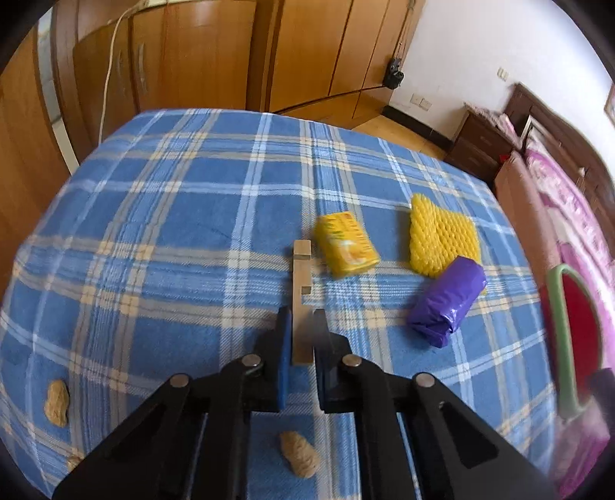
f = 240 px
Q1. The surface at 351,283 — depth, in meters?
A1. Approx. 0.15 meters.

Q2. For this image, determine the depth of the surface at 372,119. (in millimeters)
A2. Approx. 1653 millimeters.

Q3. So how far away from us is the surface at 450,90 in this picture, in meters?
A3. Approx. 1.29 meters.

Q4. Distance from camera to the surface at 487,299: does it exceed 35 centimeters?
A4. No.

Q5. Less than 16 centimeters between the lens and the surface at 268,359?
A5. Yes.

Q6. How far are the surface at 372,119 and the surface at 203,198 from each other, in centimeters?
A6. Approx. 193 centimeters.

